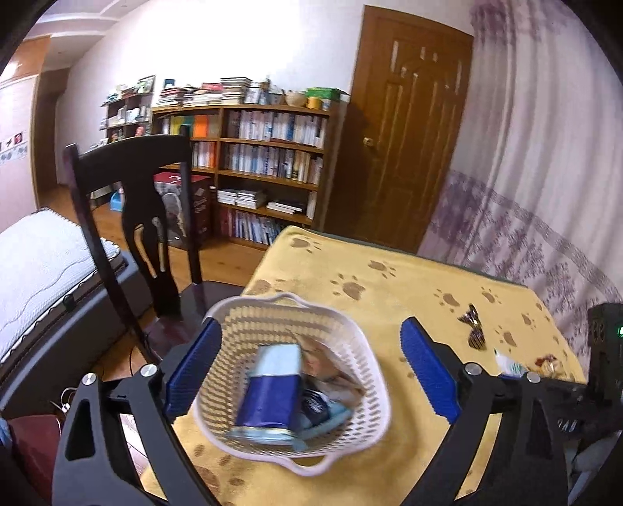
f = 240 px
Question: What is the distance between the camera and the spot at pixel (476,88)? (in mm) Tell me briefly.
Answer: I'd say 924 millimetres.

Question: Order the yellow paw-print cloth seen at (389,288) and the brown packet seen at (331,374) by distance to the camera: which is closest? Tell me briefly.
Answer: That's the brown packet.

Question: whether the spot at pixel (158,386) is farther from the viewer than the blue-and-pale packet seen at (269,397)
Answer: no

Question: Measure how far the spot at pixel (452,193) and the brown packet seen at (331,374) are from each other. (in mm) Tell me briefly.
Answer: About 1480 millimetres apart.

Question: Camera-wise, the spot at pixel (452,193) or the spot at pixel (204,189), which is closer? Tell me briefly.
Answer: Should be the spot at pixel (452,193).

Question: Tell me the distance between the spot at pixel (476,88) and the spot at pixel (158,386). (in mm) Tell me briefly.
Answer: Straight line: 1744 millimetres.

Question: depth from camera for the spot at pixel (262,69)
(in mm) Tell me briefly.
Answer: I'd estimate 1401 millimetres.

